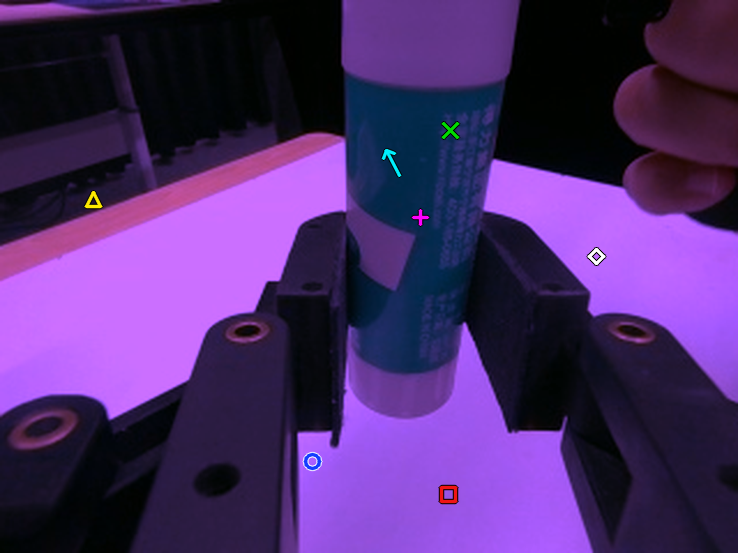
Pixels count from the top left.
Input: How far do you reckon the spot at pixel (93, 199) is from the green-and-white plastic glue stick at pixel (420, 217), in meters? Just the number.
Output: 2.219
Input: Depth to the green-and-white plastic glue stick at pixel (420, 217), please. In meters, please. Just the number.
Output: 0.090
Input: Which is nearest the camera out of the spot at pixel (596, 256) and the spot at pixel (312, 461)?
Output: spot at pixel (312, 461)
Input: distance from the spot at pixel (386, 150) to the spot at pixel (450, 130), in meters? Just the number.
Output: 0.011
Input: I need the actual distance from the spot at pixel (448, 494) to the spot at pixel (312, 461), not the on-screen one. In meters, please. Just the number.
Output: 0.064
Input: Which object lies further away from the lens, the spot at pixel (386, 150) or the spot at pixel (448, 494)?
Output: spot at pixel (448, 494)
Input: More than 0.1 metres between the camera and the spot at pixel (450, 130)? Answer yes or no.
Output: No.
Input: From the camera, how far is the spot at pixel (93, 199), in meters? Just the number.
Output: 1.992
